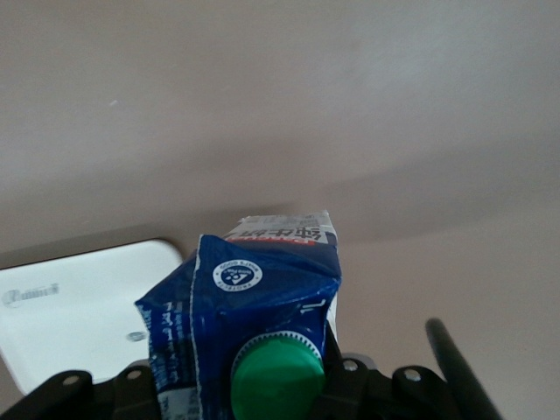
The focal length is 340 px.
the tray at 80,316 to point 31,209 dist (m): 0.161
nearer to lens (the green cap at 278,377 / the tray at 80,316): green cap
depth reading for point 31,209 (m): 0.437
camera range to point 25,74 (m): 0.390
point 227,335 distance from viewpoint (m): 0.115
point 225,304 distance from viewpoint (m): 0.116
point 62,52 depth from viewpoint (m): 0.380
